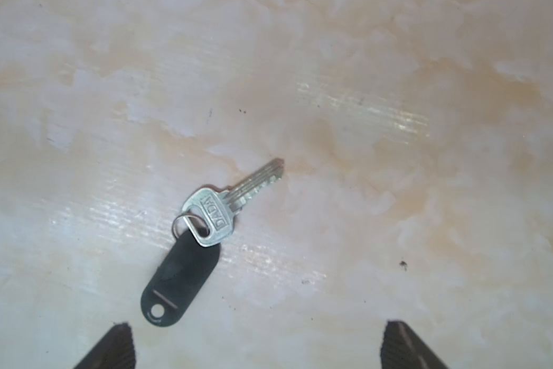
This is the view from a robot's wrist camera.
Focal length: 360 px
In pixel coordinates where y counts downward from the top row, which of the silver key at pixel 215,205 or the black-tagged key at pixel 187,265 has the smaller y value?
Options: the black-tagged key | the silver key
the silver key
Which way, right or left, should you tell someone standing behind the camera and facing the same way to turn so the black-tagged key at pixel 187,265 is straight ahead?
Options: left | right
left
